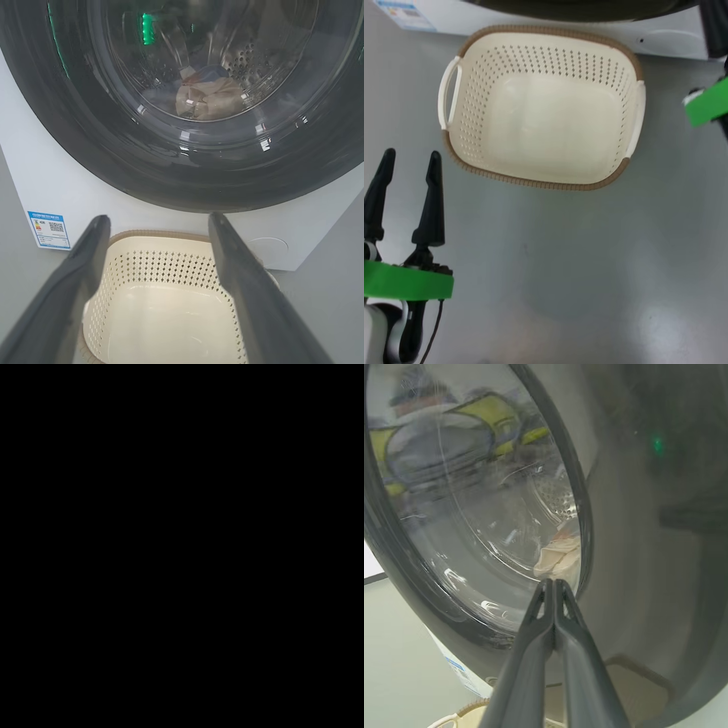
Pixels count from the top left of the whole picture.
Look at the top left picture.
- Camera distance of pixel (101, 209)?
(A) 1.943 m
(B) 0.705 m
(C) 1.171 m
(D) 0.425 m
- D
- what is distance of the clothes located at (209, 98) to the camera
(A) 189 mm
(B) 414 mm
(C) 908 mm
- B
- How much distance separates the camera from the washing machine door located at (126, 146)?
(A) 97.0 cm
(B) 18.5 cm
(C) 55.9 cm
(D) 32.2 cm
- D
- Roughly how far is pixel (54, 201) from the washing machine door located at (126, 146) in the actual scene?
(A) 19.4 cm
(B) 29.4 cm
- A
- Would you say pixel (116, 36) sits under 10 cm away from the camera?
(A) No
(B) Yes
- A
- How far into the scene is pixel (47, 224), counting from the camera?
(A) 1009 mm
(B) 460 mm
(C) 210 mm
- B
